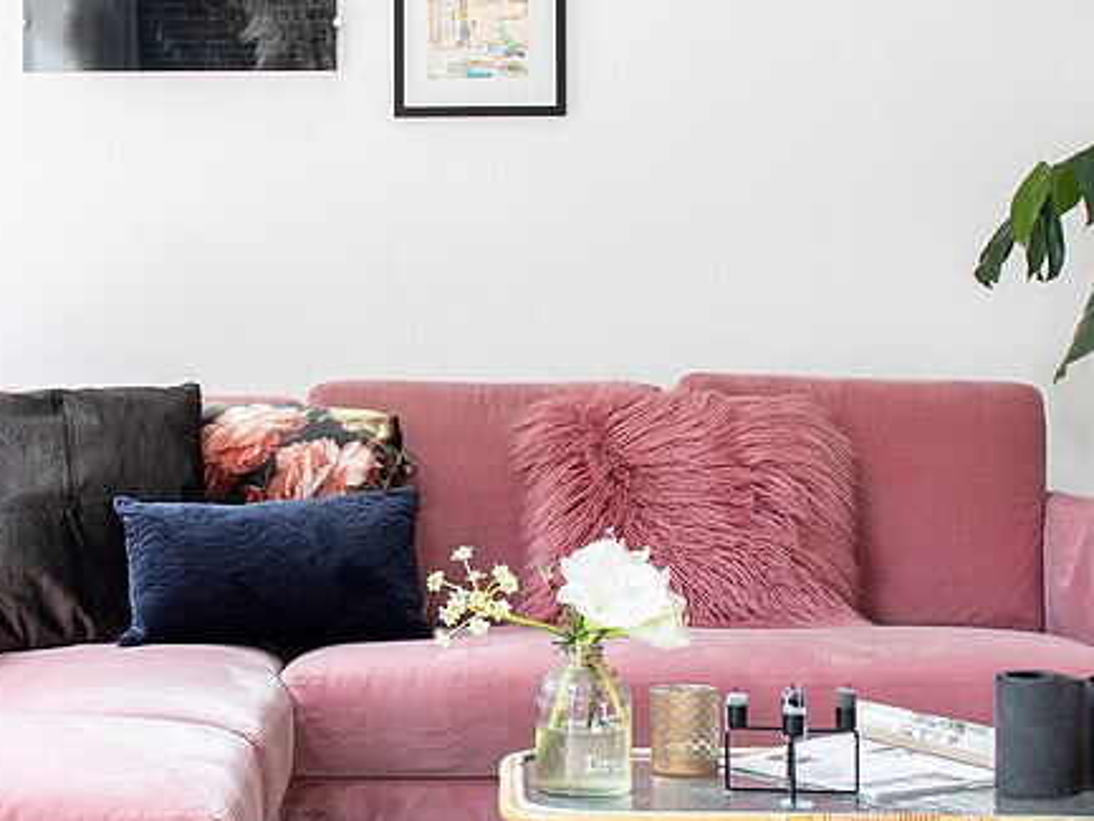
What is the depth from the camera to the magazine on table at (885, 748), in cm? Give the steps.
Edge pixels: (731, 751), (993, 750)
True size parallel to the image plane ≈ 29.7 cm
Size in the image = sqrt((993 - 731)^2 + (751 - 750)^2) = 262 px
Focal length ≈ 1890 px
Distance = focal length * true size / size in the image = 1890 * 29.7 / 262 = 214.2 cm
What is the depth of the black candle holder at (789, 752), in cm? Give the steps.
Edge pixels: (720, 742), (861, 742)
True size parallel to the image plane ≈ 15.6 cm
Size in the image = 861 - 720 = 141 px
Distance = focal length * true size / size in the image = 1890 * 15.6 / 141 = 209.1 cm
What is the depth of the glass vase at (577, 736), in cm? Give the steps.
Edge pixels: (583, 658), (583, 797)
True size parallel to the image plane ≈ 15.5 cm
Size in the image = 797 - 658 = 139 px
Distance = focal length * true size / size in the image = 1890 * 15.5 / 139 = 210.8 cm
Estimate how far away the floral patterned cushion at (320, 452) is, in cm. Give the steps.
Edge pixels: (202, 474), (412, 459)
True size parallel to the image plane ≈ 37.3 cm
Size in the image = sqrt((412 - 202)^2 + (474 - 459)^2) = 211 px
Distance = focal length * true size / size in the image = 1890 * 37.3 / 211 = 334.1 cm
